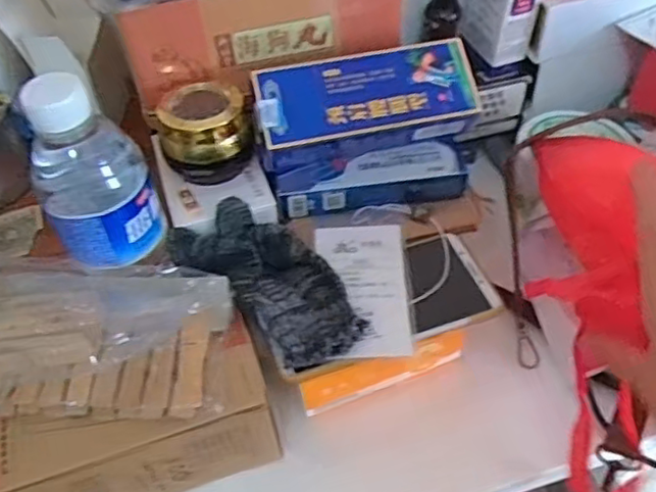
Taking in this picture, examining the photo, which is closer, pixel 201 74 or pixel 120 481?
pixel 120 481

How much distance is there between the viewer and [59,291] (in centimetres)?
37.8

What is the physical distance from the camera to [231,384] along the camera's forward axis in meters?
0.36

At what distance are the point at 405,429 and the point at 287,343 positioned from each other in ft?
0.48

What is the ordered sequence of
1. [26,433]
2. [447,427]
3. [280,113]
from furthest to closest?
[447,427]
[280,113]
[26,433]

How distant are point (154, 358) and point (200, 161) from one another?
15.1cm

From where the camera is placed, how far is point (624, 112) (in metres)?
0.55

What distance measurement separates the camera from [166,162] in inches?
17.88

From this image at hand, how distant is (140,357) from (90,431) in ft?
0.16

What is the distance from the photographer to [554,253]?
1.627ft

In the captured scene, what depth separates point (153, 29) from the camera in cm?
43.5

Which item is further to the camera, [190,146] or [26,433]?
[190,146]

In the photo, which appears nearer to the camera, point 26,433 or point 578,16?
point 26,433

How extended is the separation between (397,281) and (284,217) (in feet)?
0.32

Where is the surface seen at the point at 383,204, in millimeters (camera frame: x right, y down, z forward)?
(41, -31, 476)

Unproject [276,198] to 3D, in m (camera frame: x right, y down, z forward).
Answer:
(-0.036, -0.034, 0.455)

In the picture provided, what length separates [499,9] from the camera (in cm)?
50.5

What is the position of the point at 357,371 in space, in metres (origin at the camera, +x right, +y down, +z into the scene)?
(0.019, 0.081, 0.418)

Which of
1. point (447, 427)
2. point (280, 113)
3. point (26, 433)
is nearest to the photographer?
point (26, 433)

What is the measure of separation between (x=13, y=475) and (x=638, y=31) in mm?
535

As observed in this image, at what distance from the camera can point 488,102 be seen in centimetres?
54.3

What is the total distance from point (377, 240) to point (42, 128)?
0.23 metres

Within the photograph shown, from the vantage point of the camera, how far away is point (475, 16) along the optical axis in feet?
1.73
